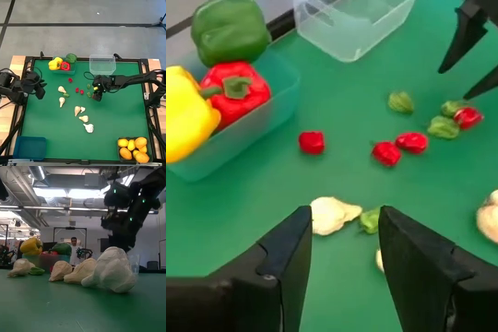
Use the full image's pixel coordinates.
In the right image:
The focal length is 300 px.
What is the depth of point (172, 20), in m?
1.740
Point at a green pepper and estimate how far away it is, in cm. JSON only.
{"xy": [231, 29], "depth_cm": 32.4}
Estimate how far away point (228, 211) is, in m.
0.340
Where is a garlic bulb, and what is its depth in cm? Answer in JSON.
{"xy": [330, 214], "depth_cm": 31.3}
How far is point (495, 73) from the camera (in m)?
0.342
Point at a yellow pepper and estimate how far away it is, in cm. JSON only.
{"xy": [168, 112], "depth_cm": 25.1}
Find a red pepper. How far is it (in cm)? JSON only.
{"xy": [236, 87], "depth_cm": 32.6}
